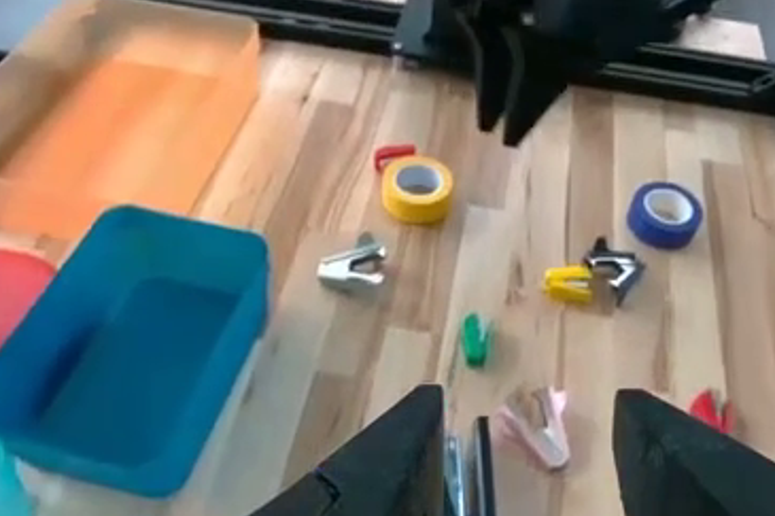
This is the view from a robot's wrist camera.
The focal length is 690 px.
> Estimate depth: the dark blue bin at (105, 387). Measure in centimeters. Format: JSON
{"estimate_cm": 48}
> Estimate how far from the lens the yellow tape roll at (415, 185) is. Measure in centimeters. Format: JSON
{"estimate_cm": 62}
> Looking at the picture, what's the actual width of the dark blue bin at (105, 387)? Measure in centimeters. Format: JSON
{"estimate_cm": 14}
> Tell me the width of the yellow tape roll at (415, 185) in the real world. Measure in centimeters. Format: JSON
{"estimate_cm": 6}
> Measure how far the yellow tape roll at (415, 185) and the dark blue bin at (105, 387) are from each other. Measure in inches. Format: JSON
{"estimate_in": 12}
